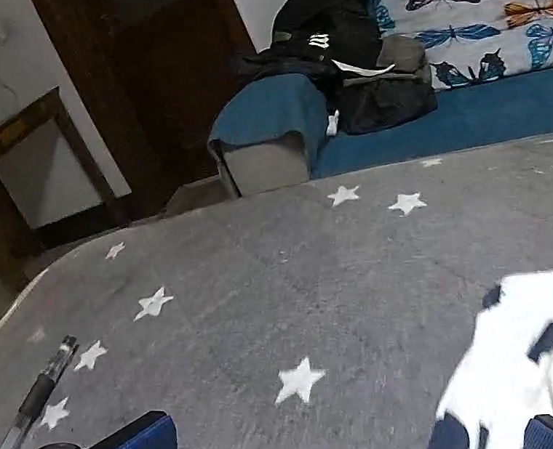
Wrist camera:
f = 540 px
(1) The surface at (265, 115) from the surface at (253, 250), distance in m?
Solution: 0.93
(2) The surface at (414, 134) from the surface at (167, 208), distance in m?
Solution: 1.63
(3) The surface at (182, 381) from the surface at (428, 95), distance in m?
Solution: 1.21
(4) Estimate depth: the surface at (182, 381). (Unit: m)
Solution: 0.25
